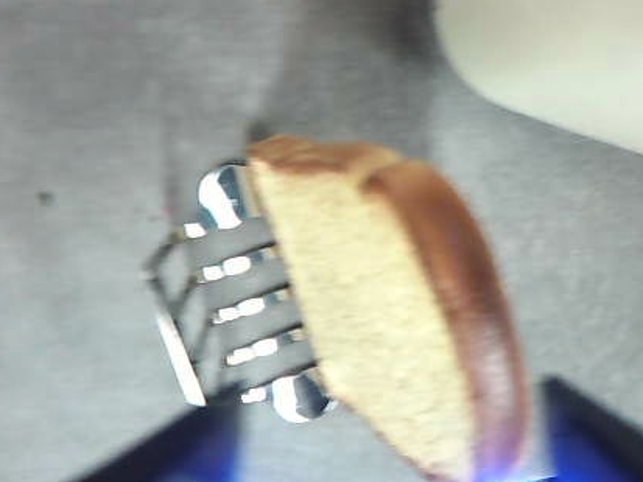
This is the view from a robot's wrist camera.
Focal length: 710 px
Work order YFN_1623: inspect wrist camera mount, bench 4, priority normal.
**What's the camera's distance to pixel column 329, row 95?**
~296 mm

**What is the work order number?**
YFN_1623

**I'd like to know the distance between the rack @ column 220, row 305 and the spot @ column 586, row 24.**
~180 mm

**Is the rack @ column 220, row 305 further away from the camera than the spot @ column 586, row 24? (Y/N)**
Y

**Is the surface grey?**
Yes, it's grey.

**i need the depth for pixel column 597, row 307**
~340 mm

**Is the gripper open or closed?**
It's open.

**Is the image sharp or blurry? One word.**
Blurry

